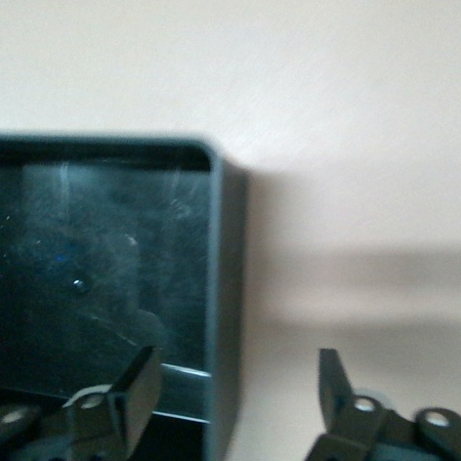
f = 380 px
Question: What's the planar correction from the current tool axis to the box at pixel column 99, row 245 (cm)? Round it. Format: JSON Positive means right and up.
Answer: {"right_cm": -13, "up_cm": 3}

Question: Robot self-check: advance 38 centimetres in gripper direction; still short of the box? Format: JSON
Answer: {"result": false}

